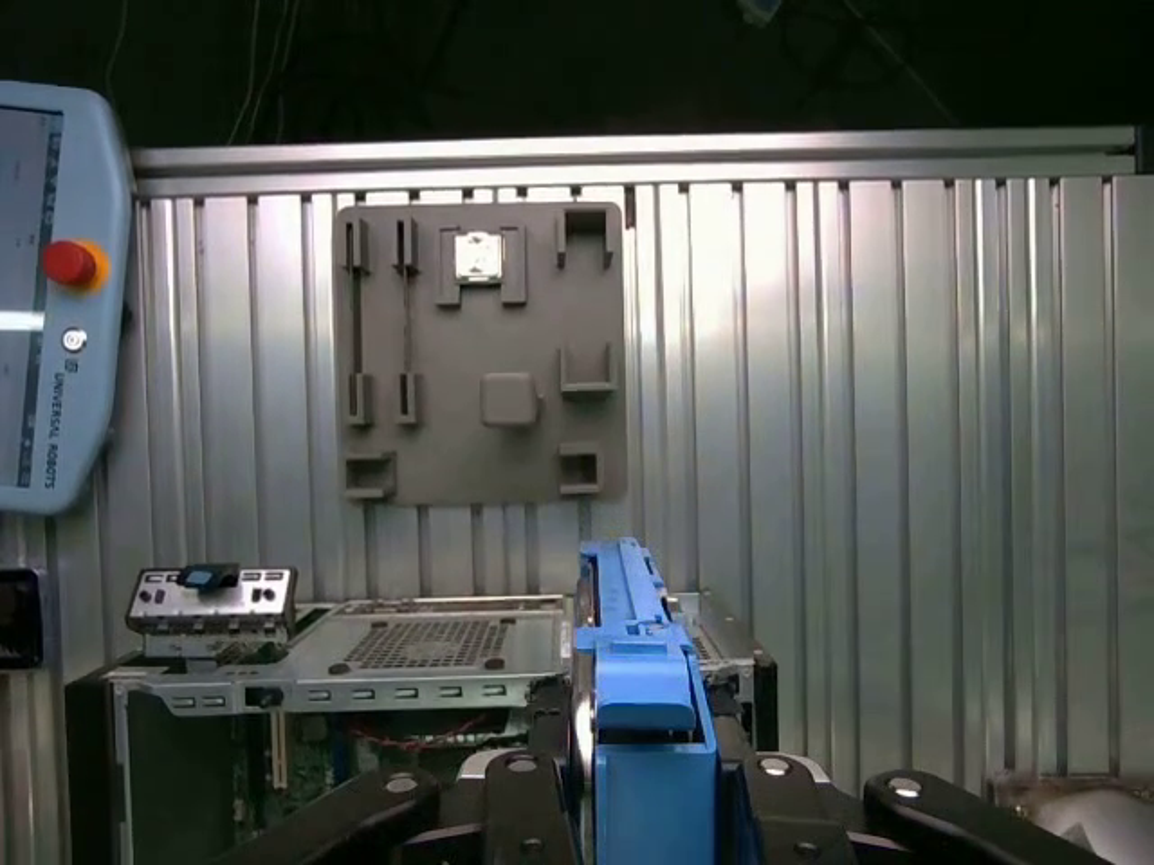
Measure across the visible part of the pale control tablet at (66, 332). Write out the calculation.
Physical size ≈ 29.0 cm
Endpoints: (66, 87), (66, 509)
Size in the image = 509 − 87 = 422 px
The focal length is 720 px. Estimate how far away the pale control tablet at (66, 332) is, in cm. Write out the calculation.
Depth = focal length × physical size ÷ size in the image = 720 × 29.0 ÷ 422 = 49.5 cm
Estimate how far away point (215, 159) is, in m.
0.519
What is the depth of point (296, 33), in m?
1.342
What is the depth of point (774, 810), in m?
0.096
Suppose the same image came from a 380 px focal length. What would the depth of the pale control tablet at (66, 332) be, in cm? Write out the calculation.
Depth = focal length × physical size ÷ size in the image = 380 × 29.0 ÷ 422 = 26.1 cm
